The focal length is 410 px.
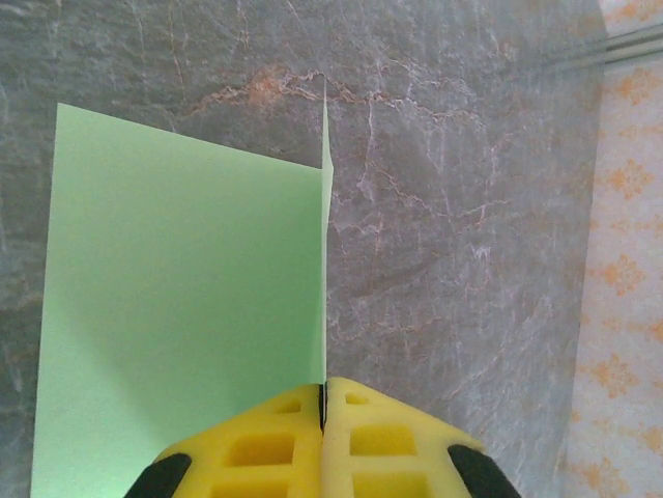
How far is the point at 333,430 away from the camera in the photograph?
69 millimetres

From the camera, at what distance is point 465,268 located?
0.27 metres

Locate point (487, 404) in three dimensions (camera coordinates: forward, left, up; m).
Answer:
(0.315, -0.125, -0.120)

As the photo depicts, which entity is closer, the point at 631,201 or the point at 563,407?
the point at 563,407

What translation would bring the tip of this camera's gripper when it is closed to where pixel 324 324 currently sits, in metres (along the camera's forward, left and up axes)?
(0.082, 0.002, 0.003)

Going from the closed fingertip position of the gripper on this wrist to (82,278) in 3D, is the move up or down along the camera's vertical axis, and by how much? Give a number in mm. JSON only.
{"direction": "up", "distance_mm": 27}

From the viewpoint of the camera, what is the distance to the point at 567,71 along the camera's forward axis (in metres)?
0.43

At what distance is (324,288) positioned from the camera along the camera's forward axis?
0.17m

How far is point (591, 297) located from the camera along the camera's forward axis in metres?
0.59

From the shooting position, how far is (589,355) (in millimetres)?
580

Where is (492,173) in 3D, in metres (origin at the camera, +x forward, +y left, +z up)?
(0.297, -0.121, 0.056)

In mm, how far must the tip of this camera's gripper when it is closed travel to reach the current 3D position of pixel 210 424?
66

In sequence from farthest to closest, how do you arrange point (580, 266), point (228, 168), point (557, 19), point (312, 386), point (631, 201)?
1. point (631, 201)
2. point (580, 266)
3. point (557, 19)
4. point (228, 168)
5. point (312, 386)

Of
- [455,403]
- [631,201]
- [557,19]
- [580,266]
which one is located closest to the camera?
[455,403]

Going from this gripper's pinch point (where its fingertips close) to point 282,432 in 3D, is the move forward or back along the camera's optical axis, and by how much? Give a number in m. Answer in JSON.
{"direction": "back", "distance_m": 0.021}

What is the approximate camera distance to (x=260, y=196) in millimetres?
147

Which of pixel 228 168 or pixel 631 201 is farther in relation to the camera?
pixel 631 201

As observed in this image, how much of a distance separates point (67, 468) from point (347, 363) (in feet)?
0.37

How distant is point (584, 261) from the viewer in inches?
21.21

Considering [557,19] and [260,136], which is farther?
[557,19]

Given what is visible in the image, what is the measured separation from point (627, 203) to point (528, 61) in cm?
36.3

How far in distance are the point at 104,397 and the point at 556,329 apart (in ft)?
1.55

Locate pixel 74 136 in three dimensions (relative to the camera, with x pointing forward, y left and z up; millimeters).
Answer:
(102, 64, 29)

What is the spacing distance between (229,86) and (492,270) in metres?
0.24

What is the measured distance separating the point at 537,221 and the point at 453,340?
0.604 feet

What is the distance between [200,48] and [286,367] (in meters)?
0.12

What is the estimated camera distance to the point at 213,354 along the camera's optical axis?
137 mm
